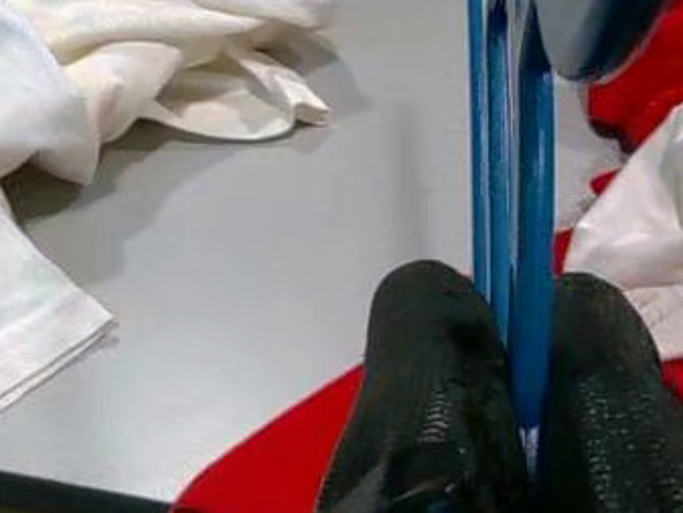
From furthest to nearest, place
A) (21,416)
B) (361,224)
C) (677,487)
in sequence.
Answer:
(361,224)
(21,416)
(677,487)

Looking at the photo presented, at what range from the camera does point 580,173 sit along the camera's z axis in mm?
335

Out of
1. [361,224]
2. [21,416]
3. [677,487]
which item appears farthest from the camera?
[361,224]

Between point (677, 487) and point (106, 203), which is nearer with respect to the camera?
point (677, 487)

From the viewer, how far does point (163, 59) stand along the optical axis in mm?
342

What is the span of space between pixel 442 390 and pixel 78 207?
0.28m

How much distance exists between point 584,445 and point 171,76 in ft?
1.04

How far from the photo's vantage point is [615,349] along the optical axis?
0.07m

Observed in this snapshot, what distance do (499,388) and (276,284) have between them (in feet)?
0.72

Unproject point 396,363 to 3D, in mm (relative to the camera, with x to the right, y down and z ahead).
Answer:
(5, 9, 71)

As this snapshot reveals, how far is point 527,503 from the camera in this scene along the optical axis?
0.06 meters

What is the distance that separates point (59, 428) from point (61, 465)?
0.043 ft

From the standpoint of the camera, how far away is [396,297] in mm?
84

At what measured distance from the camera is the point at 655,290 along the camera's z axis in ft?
0.73

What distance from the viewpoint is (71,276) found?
292 mm

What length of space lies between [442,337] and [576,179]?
0.28 m

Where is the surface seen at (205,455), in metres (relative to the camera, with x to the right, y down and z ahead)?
(-0.036, 0.054, 0.228)

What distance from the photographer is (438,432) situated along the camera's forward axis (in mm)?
61

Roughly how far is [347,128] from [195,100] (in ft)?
0.22

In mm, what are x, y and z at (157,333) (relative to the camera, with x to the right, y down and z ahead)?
(-57, 24, 268)

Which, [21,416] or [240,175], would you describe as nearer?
[21,416]

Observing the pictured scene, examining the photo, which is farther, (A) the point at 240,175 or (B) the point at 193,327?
(A) the point at 240,175

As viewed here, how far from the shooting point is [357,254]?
297mm
